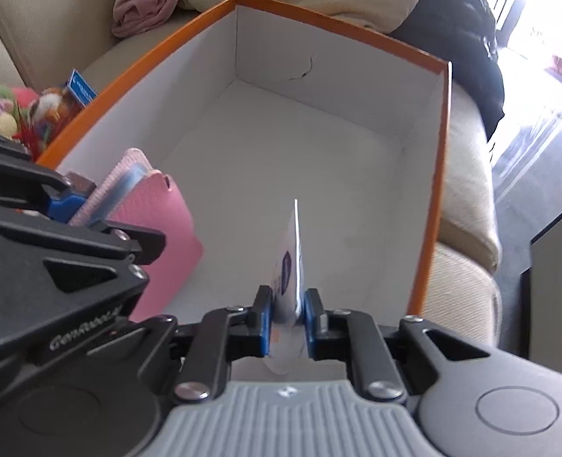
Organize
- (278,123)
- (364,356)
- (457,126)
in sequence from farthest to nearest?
(457,126) > (278,123) > (364,356)

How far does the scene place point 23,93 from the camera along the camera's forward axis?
0.30 metres

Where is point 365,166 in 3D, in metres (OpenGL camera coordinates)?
(0.085, 0.062, -0.317)

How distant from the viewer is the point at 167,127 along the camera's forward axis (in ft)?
0.90

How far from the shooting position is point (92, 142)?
0.19 m

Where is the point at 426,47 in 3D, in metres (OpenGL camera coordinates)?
(0.249, 0.308, -0.459)

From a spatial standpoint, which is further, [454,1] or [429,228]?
[454,1]

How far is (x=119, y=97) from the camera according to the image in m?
0.19

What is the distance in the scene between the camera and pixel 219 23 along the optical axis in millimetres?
262

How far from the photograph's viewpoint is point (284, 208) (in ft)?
0.93

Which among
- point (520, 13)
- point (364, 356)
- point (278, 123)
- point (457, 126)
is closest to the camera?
point (364, 356)

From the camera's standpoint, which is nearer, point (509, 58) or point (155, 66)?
point (155, 66)

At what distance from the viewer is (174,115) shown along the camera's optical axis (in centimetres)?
27.6

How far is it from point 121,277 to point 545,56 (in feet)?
10.86

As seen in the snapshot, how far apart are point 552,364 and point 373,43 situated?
2.193ft

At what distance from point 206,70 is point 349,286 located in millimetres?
240

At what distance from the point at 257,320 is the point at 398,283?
0.11 meters

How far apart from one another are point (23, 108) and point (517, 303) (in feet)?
3.64

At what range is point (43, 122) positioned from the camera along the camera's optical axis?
9.82 inches

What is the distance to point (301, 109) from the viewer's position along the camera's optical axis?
347 millimetres

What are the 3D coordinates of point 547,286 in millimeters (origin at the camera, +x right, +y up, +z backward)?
(607, -139, -559)

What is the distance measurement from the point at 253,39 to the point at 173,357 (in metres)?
0.32

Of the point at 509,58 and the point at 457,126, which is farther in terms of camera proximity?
the point at 509,58
